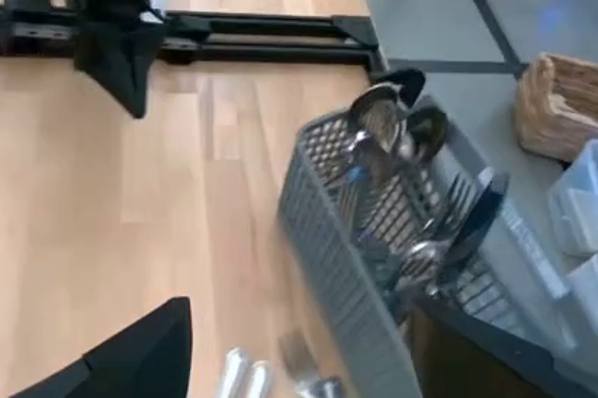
For a student exercise: find the displacement, in the gripper frame, from the fingertips to the fork at (320,390). No need to be exact.
5 centimeters right, then 24 centimeters down, then 28 centimeters forward

What distance along the pointing axis separates the jaws from the wide handle at (235,360)? No need to be exact.
29 centimeters

If the gripper were to line up with the wide handle at (235,360), would it shift left or right?
Left

In the wrist image, what vertical offset does the wide handle at (235,360) have from the end effector's pointing axis? No need to be exact.
21 centimeters down

